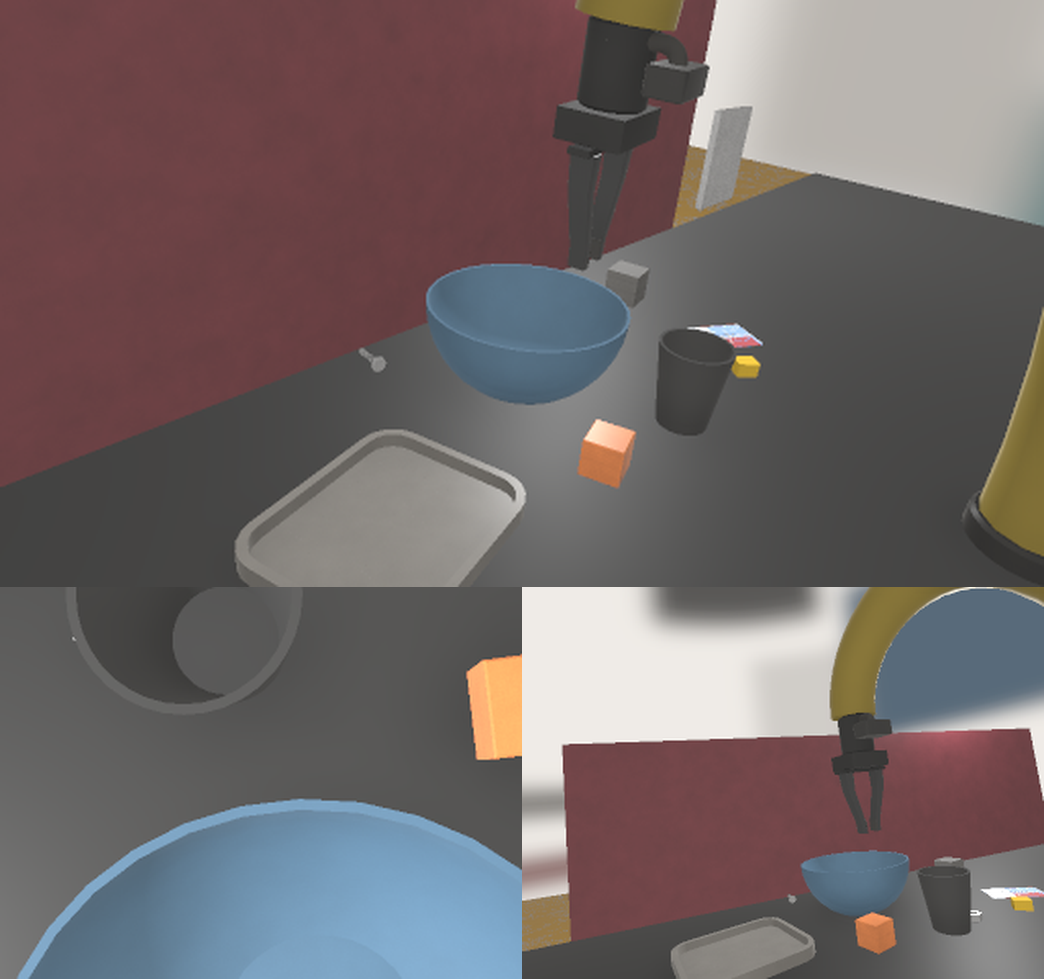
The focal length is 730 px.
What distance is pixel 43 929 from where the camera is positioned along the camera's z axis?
0.301 metres

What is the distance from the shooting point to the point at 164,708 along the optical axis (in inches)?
8.36

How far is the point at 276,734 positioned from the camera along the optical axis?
11.38 inches

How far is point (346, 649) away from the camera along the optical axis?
0.285m

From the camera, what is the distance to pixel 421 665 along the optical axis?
28.2 cm

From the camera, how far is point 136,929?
0.258 m

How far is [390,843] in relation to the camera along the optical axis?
0.792 feet

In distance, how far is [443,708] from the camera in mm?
281
